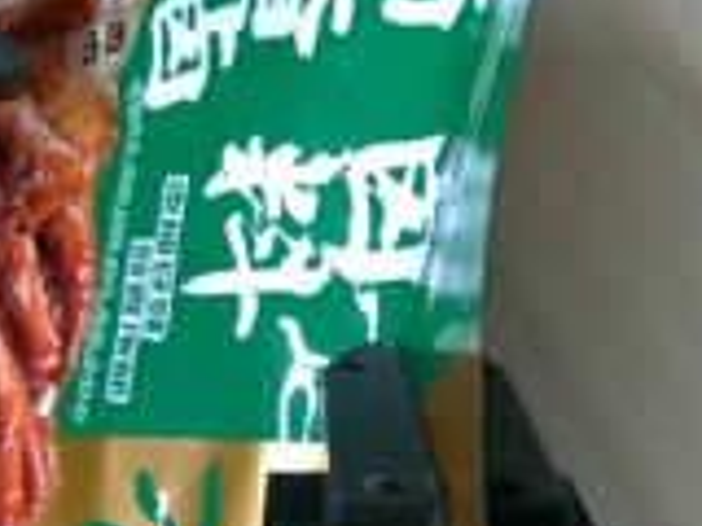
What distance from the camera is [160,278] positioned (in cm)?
16.6

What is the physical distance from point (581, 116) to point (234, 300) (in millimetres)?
63

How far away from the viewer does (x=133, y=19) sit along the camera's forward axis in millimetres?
186

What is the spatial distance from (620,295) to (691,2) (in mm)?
48

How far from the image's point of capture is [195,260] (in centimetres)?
16.2

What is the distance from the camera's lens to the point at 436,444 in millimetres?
86

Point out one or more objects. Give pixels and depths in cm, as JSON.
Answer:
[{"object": "foil", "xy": [261, 103], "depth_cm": 15.6}]

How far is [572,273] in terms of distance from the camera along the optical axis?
0.487 feet

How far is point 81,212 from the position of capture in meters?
0.181

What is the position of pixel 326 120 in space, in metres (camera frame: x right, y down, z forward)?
(-0.004, -0.020, 0.141)

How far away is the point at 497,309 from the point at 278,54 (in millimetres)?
53

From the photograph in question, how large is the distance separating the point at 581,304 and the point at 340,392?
62mm

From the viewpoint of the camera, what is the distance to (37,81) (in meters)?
0.200

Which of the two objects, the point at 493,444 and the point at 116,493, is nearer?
the point at 493,444

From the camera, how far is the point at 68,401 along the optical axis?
172 mm

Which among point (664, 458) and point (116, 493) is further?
point (116, 493)

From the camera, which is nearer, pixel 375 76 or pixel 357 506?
pixel 357 506

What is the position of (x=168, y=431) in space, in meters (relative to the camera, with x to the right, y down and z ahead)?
(-0.031, 0.029, 0.158)
